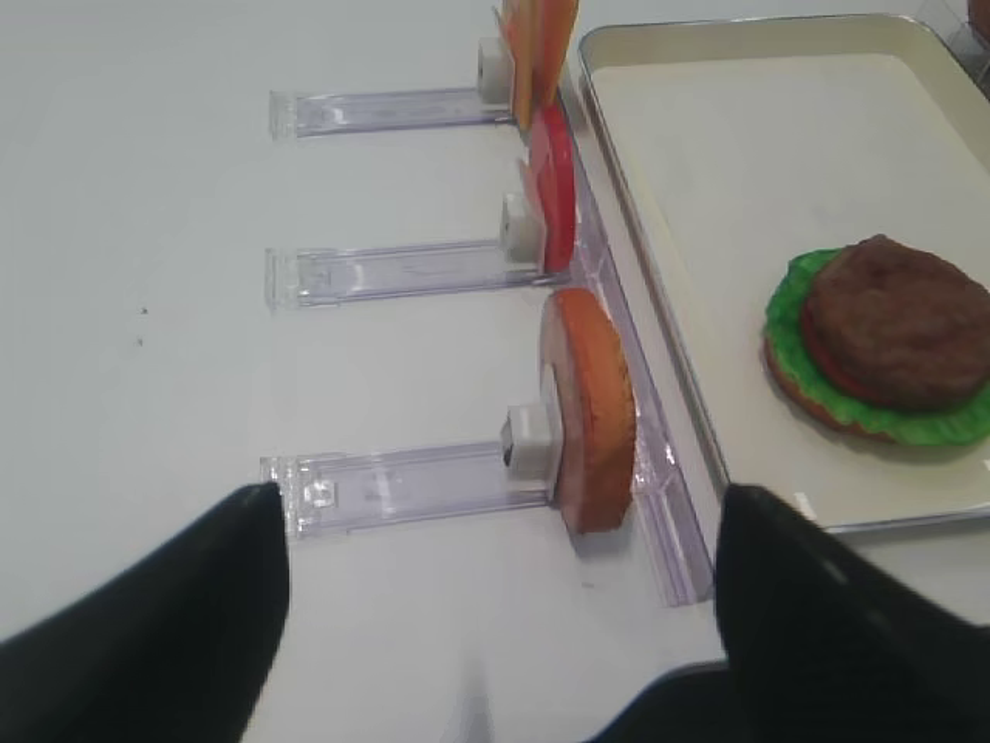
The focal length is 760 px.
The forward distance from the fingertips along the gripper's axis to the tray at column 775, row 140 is 15.5 in.
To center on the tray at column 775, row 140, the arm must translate right.
